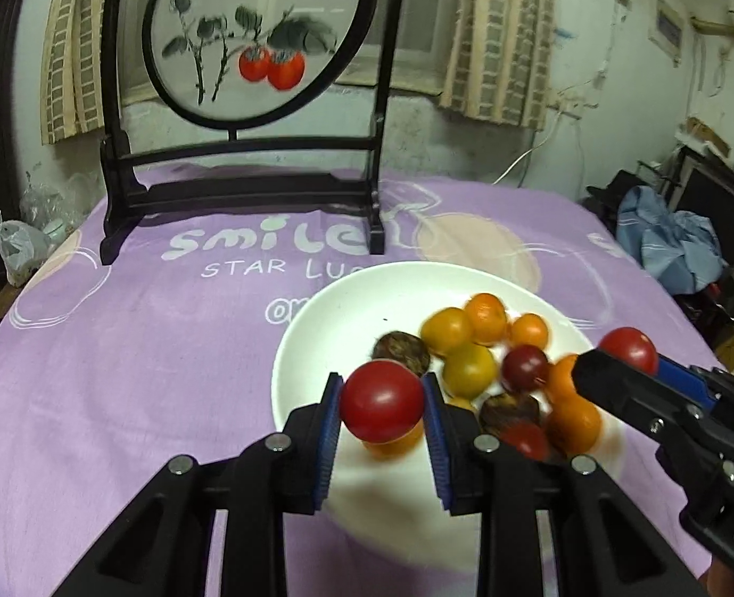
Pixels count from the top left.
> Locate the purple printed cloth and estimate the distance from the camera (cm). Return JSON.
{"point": [141, 364], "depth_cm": 21.1}
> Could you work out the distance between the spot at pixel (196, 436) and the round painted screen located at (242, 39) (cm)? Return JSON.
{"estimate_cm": 36.9}
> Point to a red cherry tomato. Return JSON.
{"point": [381, 408]}
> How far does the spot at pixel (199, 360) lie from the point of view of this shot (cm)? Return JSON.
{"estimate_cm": 22.5}
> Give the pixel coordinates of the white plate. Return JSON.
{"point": [327, 322]}
